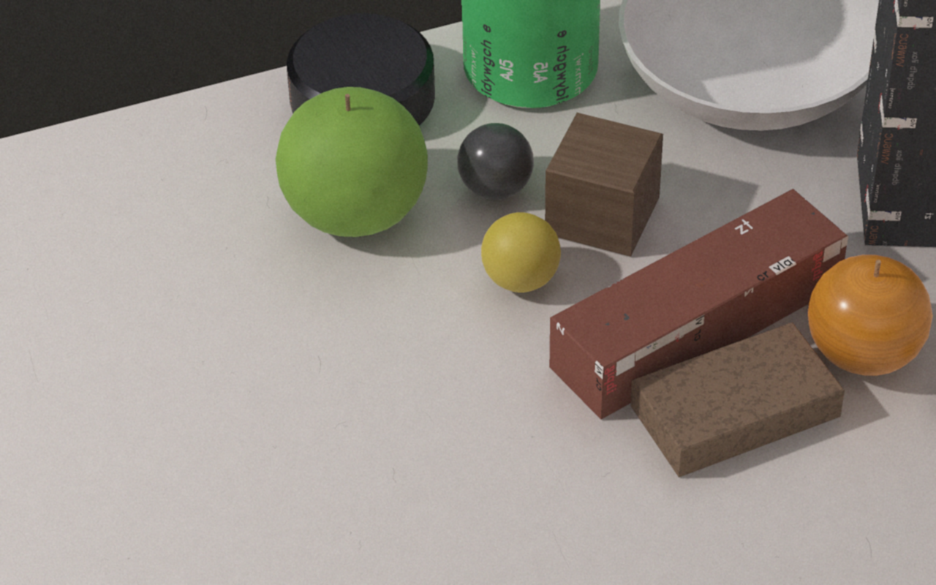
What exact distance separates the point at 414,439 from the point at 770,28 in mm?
378

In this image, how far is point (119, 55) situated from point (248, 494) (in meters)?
0.715

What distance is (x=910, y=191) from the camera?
1.260 m

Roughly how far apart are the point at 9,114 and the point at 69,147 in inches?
18.80

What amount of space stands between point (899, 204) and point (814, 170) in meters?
0.079

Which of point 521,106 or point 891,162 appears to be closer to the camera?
point 891,162

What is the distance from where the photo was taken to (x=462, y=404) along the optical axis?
1.217m

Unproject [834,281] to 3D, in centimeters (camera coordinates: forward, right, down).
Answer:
(120.1, 18.7, -0.6)

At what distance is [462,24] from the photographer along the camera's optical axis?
1371 millimetres

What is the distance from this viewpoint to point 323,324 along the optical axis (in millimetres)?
1258

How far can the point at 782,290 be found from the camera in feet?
4.059

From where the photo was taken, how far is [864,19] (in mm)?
1379

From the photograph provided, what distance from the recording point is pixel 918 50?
119.0 cm

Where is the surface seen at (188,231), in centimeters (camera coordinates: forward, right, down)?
(130.8, -15.5, -3.4)

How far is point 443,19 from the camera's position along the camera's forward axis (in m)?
1.910

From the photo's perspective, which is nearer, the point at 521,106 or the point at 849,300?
the point at 849,300

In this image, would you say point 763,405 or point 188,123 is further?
point 188,123

